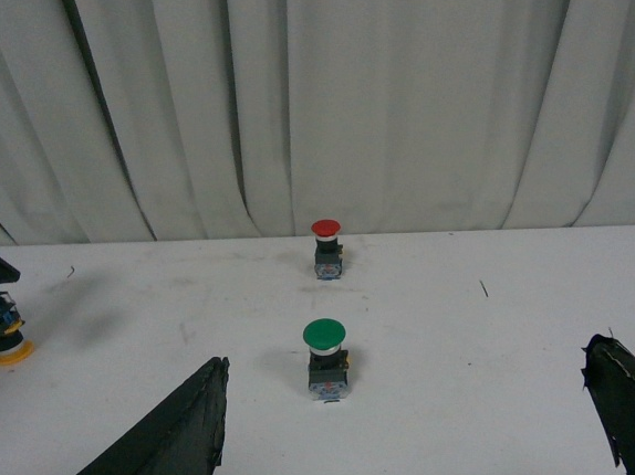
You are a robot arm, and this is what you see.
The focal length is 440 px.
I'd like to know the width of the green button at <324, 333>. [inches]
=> About 1.4 in, judging by the image.
